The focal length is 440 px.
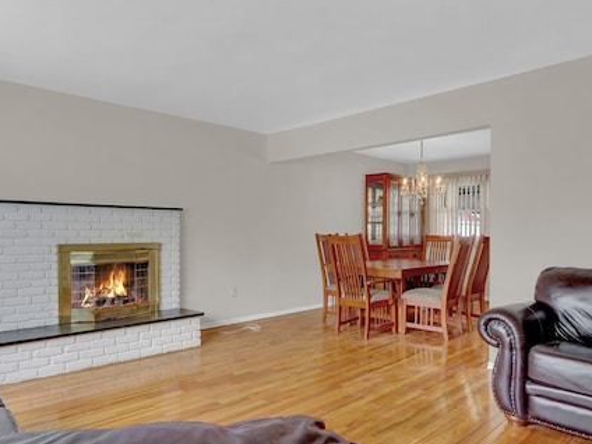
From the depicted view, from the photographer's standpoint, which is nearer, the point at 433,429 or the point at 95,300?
the point at 433,429

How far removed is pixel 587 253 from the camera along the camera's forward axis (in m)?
3.08

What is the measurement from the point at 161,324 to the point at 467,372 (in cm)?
262

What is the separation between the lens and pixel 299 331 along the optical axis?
473 centimetres

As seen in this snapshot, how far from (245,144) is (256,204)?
731 millimetres

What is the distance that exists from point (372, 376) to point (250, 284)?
2.32 metres

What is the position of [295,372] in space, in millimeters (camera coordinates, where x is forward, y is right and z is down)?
(3385, -8, 1169)

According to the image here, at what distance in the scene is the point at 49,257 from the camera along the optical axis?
372 cm

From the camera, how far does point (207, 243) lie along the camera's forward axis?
485 cm

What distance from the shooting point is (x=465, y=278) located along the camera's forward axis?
4.78m

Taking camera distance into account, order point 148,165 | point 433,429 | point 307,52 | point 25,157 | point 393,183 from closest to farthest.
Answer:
point 433,429 < point 307,52 < point 25,157 < point 148,165 < point 393,183

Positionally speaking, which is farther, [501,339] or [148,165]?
[148,165]

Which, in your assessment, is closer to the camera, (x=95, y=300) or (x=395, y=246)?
(x=95, y=300)

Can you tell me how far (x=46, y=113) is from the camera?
12.3 feet

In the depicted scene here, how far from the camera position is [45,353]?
333cm

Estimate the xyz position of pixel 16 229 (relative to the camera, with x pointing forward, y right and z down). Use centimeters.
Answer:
(355, -229, 6)

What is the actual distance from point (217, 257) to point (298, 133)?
1716 mm

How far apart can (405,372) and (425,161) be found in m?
4.67

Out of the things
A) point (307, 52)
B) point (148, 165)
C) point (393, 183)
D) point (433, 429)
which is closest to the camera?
point (433, 429)

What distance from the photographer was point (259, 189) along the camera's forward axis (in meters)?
5.38

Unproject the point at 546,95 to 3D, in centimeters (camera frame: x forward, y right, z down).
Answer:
(324, 184, -93)

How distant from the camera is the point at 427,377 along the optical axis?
326 cm

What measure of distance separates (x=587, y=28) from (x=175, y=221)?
12.1 feet
